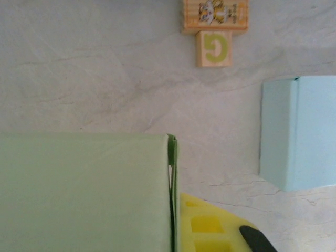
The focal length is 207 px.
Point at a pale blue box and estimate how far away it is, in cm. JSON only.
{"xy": [299, 131], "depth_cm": 17.8}
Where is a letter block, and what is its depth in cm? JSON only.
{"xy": [214, 49], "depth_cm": 18.2}
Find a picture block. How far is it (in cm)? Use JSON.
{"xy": [215, 13], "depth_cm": 17.7}
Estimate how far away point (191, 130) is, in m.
0.203
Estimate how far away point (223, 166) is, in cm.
21.5
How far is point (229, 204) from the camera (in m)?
0.223
